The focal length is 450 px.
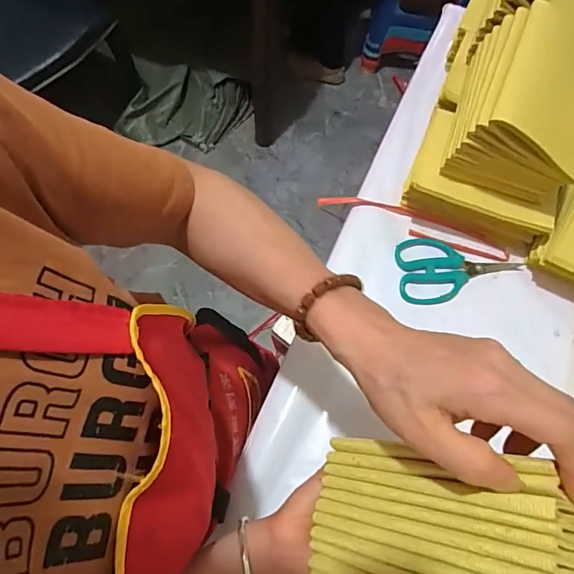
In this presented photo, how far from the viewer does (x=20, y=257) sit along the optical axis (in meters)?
0.199

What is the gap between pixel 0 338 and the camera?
181 mm

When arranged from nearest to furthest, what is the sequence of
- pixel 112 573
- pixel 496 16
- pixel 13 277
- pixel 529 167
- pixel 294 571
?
pixel 13 277 → pixel 112 573 → pixel 294 571 → pixel 529 167 → pixel 496 16

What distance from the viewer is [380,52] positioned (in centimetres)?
180.0

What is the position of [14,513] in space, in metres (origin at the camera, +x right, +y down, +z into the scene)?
(-0.113, 0.095, 0.185)

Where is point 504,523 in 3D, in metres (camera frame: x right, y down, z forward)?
(0.105, 0.114, 0.215)

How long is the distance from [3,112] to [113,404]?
14.7cm

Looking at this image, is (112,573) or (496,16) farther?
(496,16)

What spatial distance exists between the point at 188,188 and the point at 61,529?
0.213m

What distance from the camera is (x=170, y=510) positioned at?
0.262 m

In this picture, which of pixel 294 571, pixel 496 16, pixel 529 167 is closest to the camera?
pixel 294 571

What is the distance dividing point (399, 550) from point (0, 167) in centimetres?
28.3

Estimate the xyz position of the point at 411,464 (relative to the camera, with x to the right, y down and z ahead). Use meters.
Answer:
(0.075, 0.107, 0.268)

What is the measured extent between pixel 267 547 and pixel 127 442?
158mm

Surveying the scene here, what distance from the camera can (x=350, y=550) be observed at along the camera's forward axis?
0.275m

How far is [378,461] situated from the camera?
287 millimetres

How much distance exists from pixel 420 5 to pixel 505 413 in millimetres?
1759

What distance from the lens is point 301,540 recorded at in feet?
1.050

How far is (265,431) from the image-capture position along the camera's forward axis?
490 millimetres

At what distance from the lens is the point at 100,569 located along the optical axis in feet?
0.709

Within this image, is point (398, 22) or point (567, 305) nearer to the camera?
point (567, 305)

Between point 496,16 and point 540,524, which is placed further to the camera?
point 496,16

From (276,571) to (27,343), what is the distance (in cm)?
24.8
